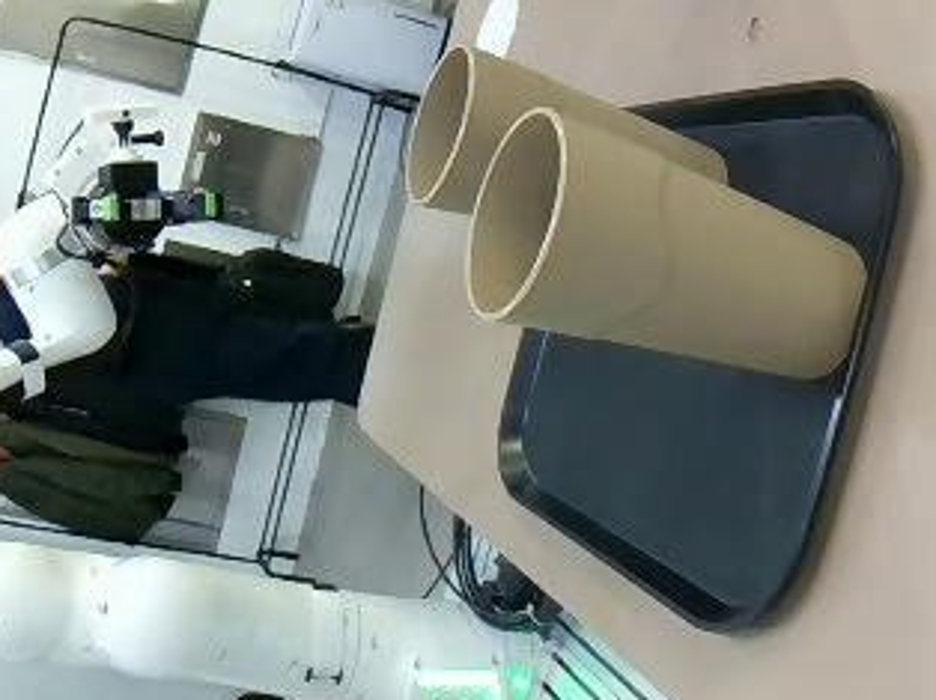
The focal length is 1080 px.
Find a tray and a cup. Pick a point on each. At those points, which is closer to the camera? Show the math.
Tray: at (675, 466), depth ≈ 56.1 cm
Cup: at (606, 242), depth ≈ 38.3 cm
Compare the depths: 38.3 < 56.1
Closer to the camera: cup
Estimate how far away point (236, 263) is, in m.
4.129
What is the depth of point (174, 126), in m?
4.121
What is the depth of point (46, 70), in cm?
402.0
